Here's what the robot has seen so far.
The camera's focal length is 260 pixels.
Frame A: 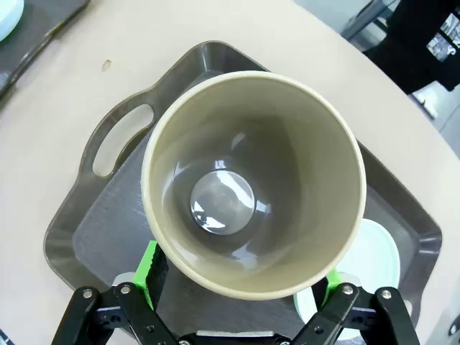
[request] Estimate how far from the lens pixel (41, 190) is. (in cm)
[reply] 22.9
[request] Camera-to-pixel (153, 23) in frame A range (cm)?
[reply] 27.4
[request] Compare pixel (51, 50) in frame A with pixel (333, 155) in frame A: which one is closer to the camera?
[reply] pixel (333, 155) in frame A
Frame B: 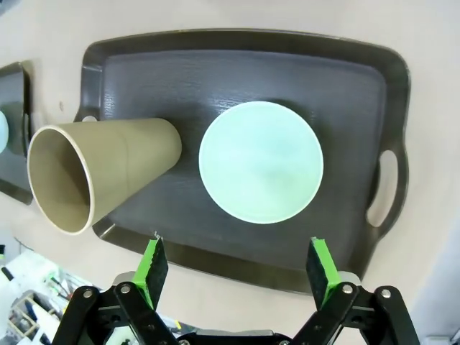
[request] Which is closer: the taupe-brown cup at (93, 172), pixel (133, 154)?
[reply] taupe-brown cup at (93, 172)
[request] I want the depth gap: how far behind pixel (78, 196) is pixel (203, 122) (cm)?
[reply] 6.8
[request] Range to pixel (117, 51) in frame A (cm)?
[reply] 26.3
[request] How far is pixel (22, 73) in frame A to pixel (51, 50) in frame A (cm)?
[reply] 5.1
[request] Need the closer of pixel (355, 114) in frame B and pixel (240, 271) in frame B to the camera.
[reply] pixel (355, 114) in frame B
